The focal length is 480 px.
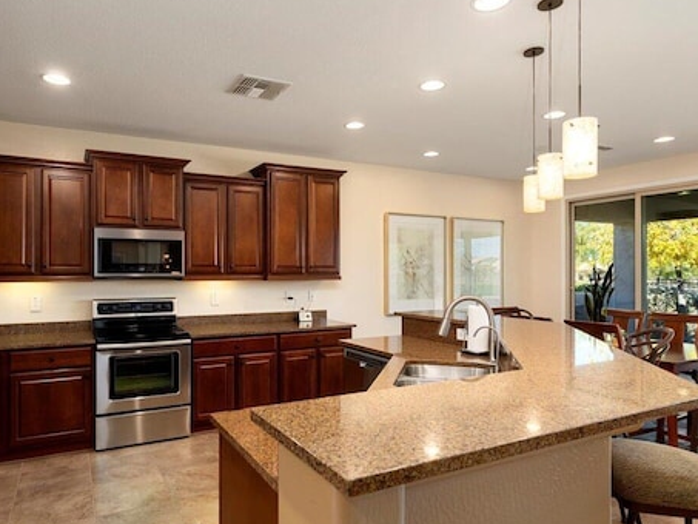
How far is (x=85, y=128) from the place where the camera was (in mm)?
3938

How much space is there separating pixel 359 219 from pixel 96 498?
3814 mm

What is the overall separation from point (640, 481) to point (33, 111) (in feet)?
14.1

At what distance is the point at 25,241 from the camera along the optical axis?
346 cm

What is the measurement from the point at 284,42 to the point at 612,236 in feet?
17.0

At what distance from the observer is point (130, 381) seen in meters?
3.60

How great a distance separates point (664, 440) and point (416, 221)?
324 centimetres

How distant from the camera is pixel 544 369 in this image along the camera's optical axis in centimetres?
169

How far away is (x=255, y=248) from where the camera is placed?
4509mm

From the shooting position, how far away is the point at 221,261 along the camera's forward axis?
4327mm

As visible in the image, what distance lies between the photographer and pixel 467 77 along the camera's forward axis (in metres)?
3.27

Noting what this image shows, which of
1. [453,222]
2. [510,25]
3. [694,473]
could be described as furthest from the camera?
[453,222]

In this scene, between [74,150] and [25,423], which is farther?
[74,150]

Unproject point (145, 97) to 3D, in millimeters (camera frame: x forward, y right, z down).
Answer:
(3340, -1479, -1187)

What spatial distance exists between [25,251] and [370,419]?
3586 mm

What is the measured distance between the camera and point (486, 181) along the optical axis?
668 cm

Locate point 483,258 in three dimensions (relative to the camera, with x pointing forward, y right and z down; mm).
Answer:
(6592, 1743, -40)

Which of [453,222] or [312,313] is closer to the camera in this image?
[312,313]

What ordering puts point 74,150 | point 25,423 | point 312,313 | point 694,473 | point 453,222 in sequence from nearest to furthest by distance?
1. point 694,473
2. point 25,423
3. point 74,150
4. point 312,313
5. point 453,222

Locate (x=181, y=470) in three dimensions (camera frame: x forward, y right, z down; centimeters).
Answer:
(321, -120, 149)

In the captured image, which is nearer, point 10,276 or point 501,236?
point 10,276

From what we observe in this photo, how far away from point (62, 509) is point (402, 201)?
4606mm

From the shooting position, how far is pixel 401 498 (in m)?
0.82
